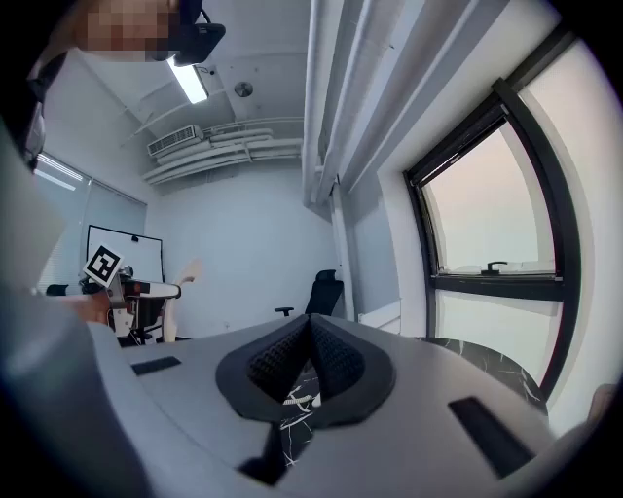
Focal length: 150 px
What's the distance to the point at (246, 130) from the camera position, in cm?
173.2 centimeters
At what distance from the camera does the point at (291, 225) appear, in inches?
84.2 inches
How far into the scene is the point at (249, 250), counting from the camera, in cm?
205.3 centimeters
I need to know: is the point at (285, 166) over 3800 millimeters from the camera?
Nope
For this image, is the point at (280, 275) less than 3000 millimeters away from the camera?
Yep
